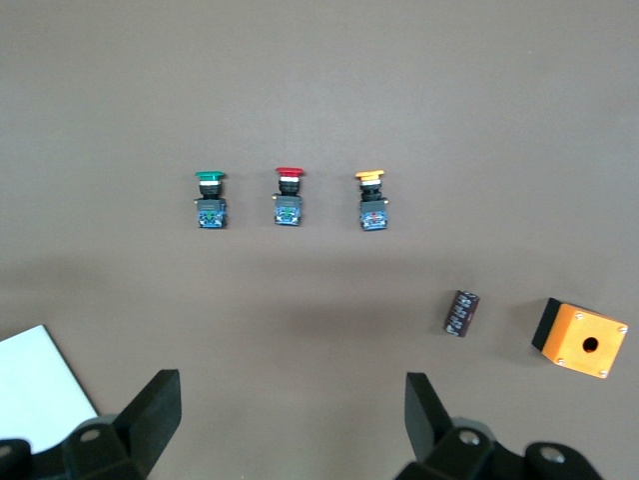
Is the spot at pixel [48, 155] out past 90 centimetres from the camera?
Answer: No.
From the camera, how far is the spot at pixel [452, 321]?
Answer: 55.1 centimetres.
Give me the range from the camera to the spot at pixel [104, 185].
Answer: 56.6 centimetres.
Q: distance between the spot at pixel [496, 360] and the spot at pixel [376, 314]?
Answer: 19.4 centimetres.
What's the length of the vector from the spot at pixel [104, 185] to the spot at pixel [86, 311]?
Answer: 19.9 centimetres.
